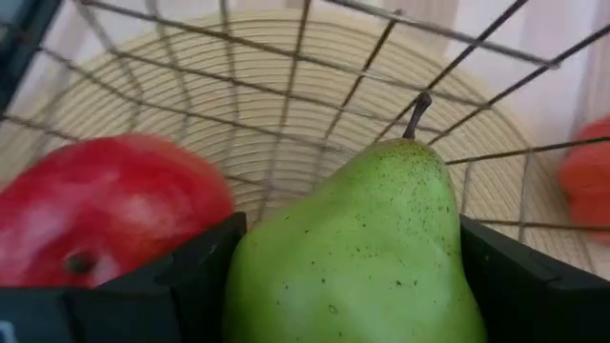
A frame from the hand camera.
Query: how far the pear from gripper fingers
Result: It measures 4.6cm.
